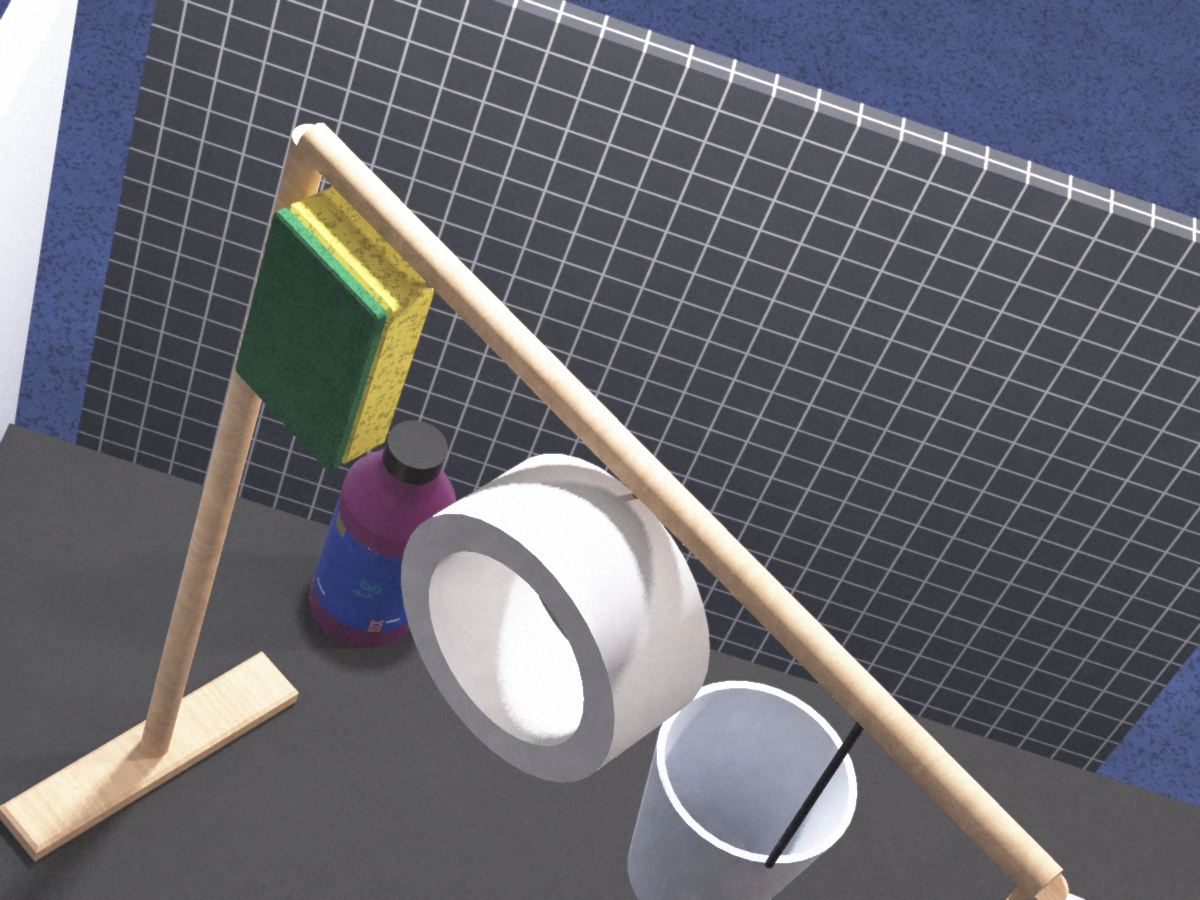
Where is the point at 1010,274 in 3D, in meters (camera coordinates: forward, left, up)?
(1.488, -0.246, 0.105)

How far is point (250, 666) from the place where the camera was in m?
1.256

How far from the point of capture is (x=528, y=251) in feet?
5.075

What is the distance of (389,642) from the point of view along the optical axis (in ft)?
4.269

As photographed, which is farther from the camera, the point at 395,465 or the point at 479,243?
the point at 479,243

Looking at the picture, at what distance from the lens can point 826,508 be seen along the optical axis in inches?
65.88

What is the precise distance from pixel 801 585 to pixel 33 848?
709 millimetres

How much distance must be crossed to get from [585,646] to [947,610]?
0.939m

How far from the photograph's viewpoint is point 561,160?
58.51 inches

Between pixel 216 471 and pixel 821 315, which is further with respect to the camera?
pixel 821 315

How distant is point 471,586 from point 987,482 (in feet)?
2.592

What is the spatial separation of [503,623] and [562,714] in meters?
0.043

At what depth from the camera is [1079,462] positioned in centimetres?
159.7

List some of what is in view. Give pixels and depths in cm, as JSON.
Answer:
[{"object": "sponge", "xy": [332, 328], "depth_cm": 89.1}]

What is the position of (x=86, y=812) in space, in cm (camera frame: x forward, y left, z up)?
(118.1, 24.4, -17.2)

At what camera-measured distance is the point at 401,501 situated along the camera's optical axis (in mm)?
1219

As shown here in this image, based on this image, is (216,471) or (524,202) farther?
(524,202)

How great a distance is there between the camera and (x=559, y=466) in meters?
0.861
